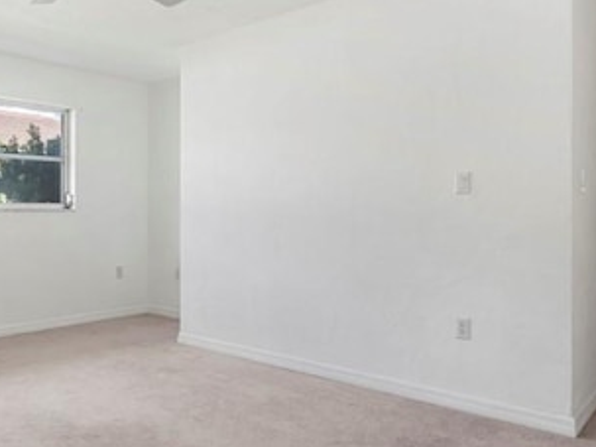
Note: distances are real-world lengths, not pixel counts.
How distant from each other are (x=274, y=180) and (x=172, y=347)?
1.63 m

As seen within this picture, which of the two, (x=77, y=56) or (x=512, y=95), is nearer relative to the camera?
(x=512, y=95)

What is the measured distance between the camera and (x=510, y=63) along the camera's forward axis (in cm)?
340

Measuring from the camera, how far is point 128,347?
15.3 ft

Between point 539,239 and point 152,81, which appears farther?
point 152,81

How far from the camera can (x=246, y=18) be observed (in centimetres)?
426

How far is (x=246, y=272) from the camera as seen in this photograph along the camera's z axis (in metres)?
4.48

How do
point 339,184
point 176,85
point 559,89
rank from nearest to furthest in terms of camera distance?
point 559,89, point 339,184, point 176,85

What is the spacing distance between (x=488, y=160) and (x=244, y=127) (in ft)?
5.83

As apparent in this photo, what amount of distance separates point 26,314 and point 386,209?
342cm

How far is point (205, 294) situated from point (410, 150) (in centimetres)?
201

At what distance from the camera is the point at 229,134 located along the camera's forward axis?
15.0ft

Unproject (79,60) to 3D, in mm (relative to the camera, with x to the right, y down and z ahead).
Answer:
(-2052, -1539, 5182)

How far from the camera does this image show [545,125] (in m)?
3.32

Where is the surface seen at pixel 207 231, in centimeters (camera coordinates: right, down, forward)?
(-76, 6, 473)

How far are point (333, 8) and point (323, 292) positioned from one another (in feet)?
6.21

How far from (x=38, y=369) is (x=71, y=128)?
2632 mm

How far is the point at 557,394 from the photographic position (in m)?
3.31

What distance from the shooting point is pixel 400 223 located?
12.4ft

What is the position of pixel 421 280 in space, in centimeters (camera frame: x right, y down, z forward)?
(69, 33, 370)

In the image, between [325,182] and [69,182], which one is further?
[69,182]

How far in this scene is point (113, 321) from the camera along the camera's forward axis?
5.72m

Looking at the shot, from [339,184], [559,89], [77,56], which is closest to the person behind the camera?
[559,89]
